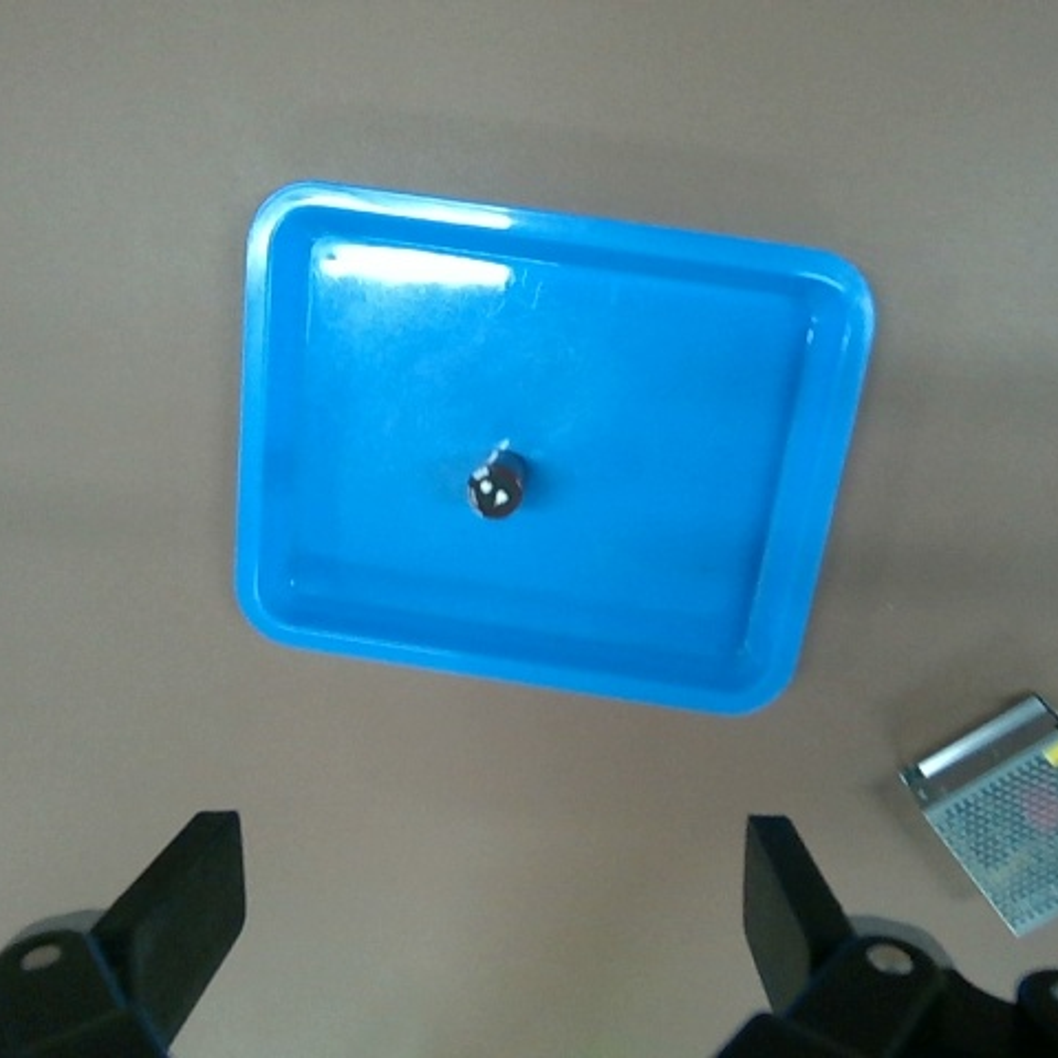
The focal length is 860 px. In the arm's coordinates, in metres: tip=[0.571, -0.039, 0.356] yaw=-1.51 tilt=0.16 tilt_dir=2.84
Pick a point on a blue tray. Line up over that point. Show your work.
Blue tray: pixel (660, 375)
Going straight down, the gripper lands at: (564, 500)
Error right in the picture ≈ 0.056 m
Error up in the picture ≈ 0.074 m
Picture right, in the arm's axes = (cos(yaw), sin(yaw)) = (cos(-1.51), sin(-1.51)) = (0.061, -0.998)
Picture up, in the arm's axes = (-sin(yaw), cos(yaw)) = (0.998, 0.061)
Move = error right × picture right + error up × picture up = 0.056 × (0.061, -0.998) + 0.074 × (0.998, 0.061) = (0.077, -0.051) m
New position = tip + move = (0.571, -0.039) + (0.077, -0.051) = (0.648, -0.090) m
Length of the move = √(0.077² + (-0.051)²) = 0.092 m
Lined up before moving (within 0.02 m)? 0.092 ≥ 0.02, so no
